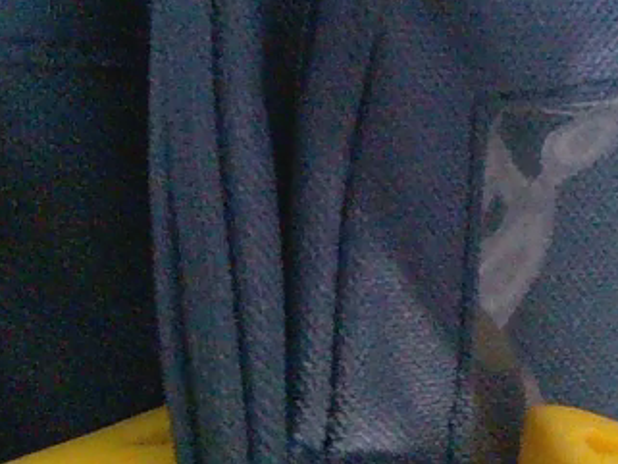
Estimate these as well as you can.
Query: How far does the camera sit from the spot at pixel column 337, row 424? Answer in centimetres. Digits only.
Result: 7.6
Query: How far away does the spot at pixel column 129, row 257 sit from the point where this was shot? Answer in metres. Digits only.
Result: 0.105
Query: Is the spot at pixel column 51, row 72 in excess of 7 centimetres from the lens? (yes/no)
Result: Yes
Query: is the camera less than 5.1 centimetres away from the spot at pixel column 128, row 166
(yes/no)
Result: No
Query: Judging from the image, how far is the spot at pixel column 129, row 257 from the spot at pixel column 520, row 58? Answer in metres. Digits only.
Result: 0.059
